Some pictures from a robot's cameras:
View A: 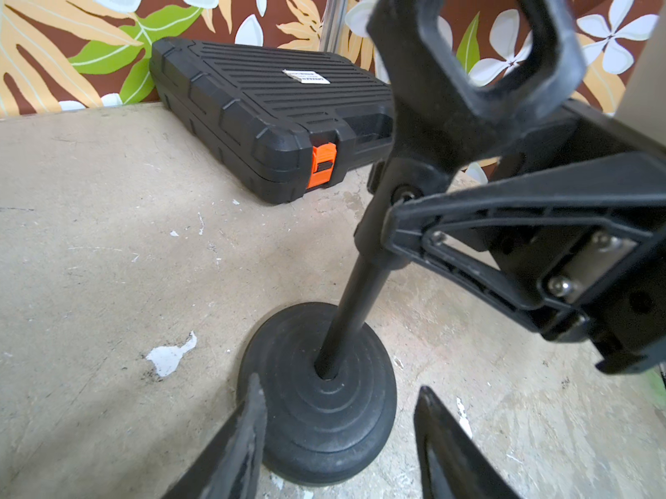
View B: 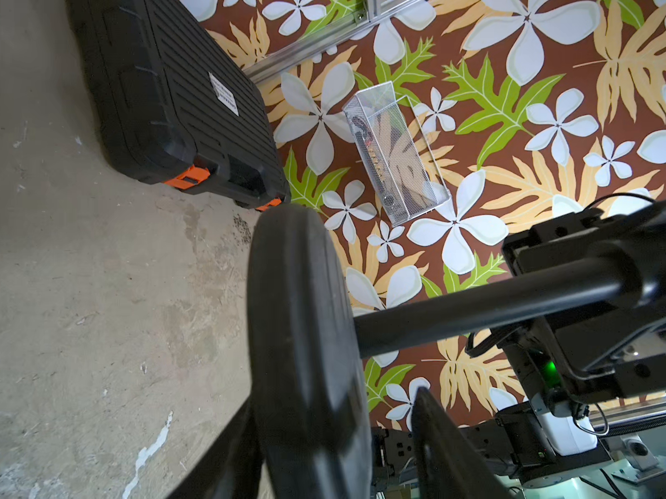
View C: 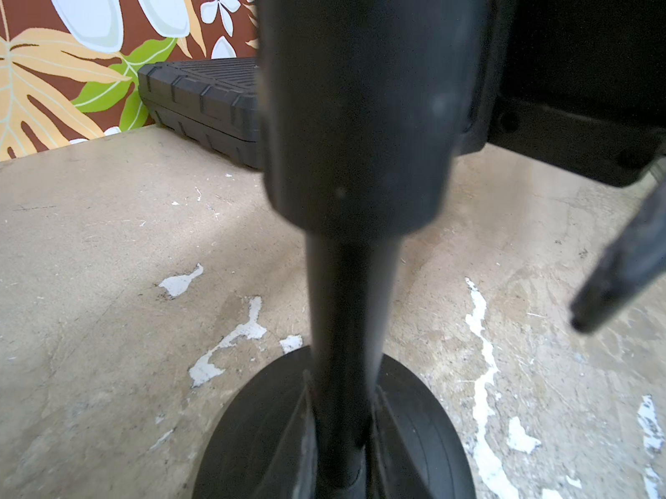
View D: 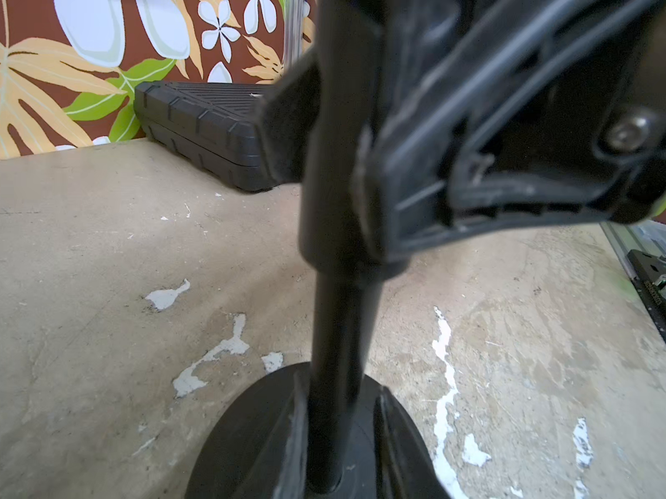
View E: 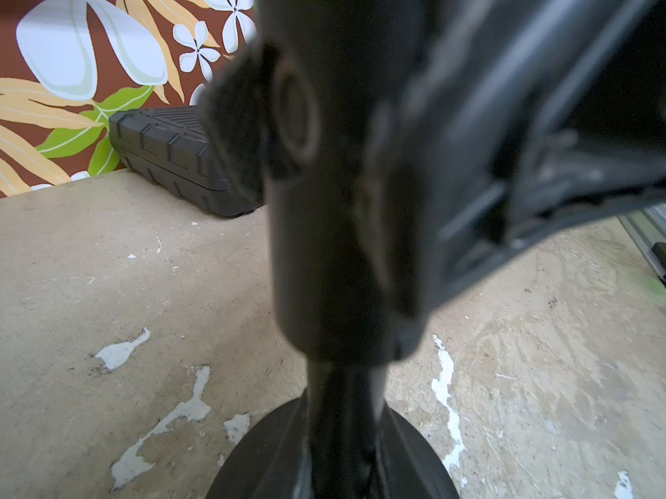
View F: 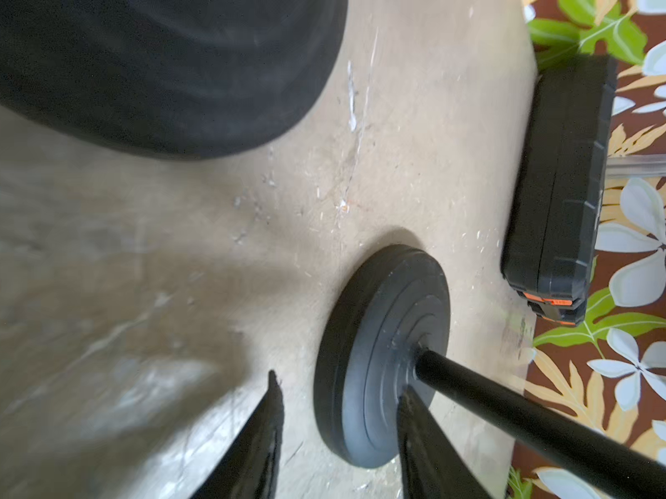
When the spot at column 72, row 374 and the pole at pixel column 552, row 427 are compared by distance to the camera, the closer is the spot at column 72, row 374.
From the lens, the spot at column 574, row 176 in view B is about 59.3 centimetres away.
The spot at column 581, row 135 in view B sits 58.4 centimetres from the camera.
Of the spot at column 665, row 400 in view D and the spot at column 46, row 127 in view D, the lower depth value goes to the spot at column 665, row 400 in view D.
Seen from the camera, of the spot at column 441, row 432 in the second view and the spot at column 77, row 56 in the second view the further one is the spot at column 77, row 56 in the second view.
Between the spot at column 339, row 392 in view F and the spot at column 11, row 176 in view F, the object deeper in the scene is the spot at column 339, row 392 in view F.
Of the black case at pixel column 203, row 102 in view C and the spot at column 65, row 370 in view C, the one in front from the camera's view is the spot at column 65, row 370 in view C.
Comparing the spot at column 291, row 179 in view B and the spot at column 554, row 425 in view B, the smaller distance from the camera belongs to the spot at column 554, row 425 in view B.
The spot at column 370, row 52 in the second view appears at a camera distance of 68.0 centimetres.
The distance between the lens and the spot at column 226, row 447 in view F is 10.0 centimetres.
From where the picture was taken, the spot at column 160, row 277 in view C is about 21.1 centimetres away.
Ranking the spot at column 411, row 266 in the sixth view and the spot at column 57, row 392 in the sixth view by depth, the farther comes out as the spot at column 411, row 266 in the sixth view.
